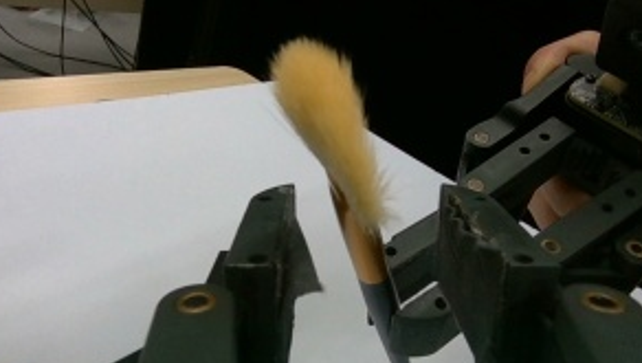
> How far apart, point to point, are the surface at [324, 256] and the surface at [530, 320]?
29.8 centimetres
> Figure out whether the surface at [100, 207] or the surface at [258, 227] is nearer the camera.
the surface at [258, 227]
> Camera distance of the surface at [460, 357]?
32.0 centimetres
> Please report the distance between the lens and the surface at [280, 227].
8.7 centimetres
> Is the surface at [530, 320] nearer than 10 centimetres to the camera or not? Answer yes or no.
yes
